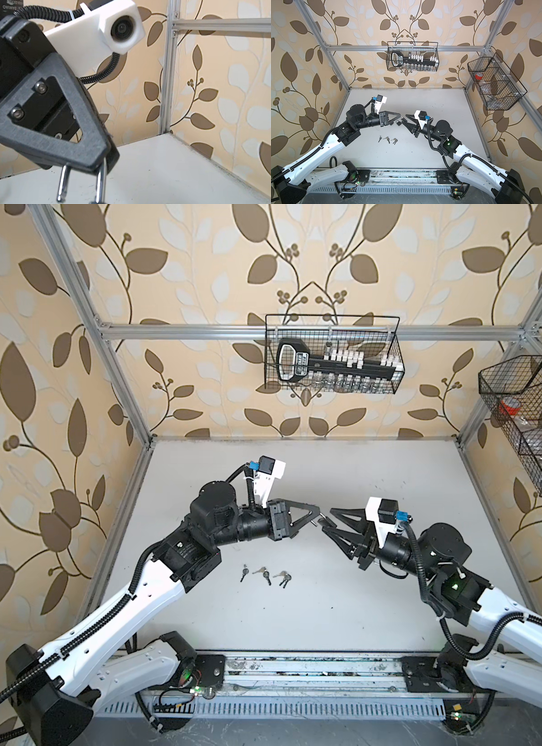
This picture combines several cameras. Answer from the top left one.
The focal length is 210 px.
Quick one: depth of point 141,58? -> 33.1 inches.
What's the distance from my viewpoint to point 208,126? -> 31.3 inches.
Point 99,168: more than 9 inches from the lens or not? (yes/no) -> No.
Can you measure point 35,92 to point 71,78? -> 1.0 inches.
